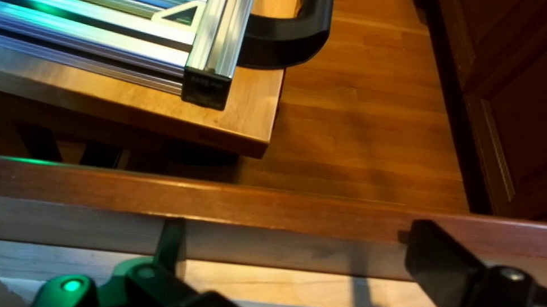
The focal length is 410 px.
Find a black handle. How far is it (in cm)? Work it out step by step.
Pixel: (284, 41)
Opposite edges: (247, 27), (330, 27)
Size in pixels = 330 - 247 = 83 px
True size ≈ 7.9 cm
Depth = focal length · true size / size in pixels = 410 · 7.9 / 83 = 39.0 cm
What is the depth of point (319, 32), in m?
0.38
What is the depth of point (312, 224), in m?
0.16
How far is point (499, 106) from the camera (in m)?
1.28
